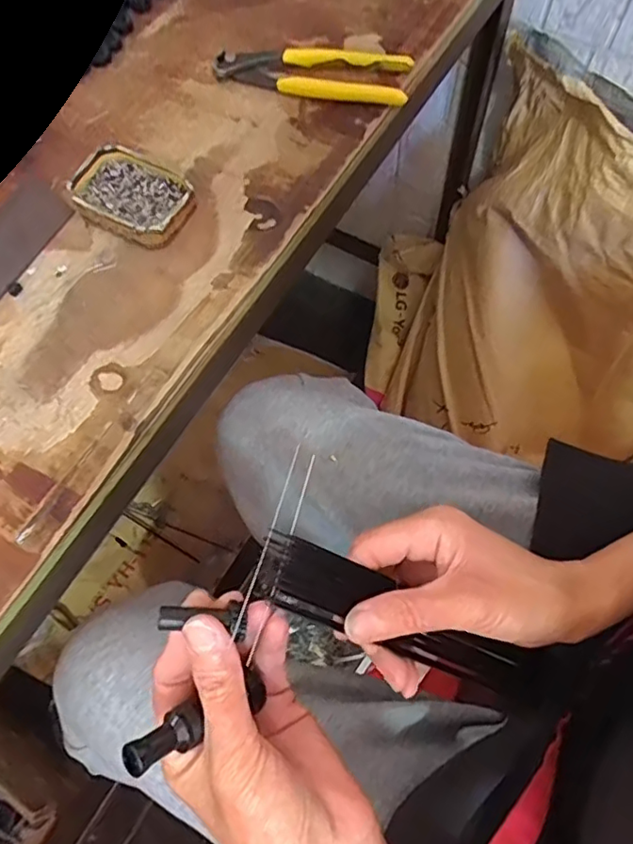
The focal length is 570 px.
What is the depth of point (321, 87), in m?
0.471
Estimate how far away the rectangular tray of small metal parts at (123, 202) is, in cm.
44.0
